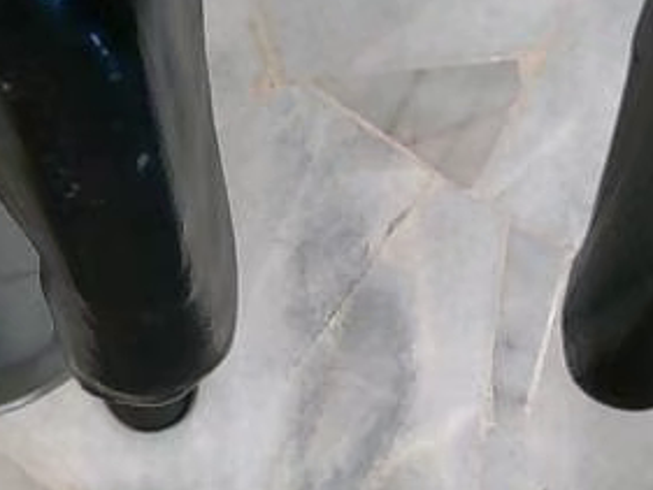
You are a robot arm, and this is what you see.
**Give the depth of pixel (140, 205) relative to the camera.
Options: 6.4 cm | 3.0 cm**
6.4 cm

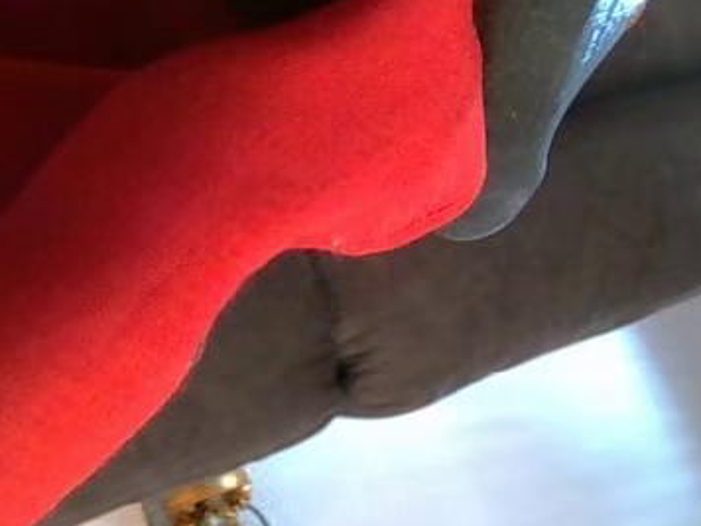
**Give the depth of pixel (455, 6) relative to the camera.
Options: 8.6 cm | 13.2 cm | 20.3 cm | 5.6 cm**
5.6 cm

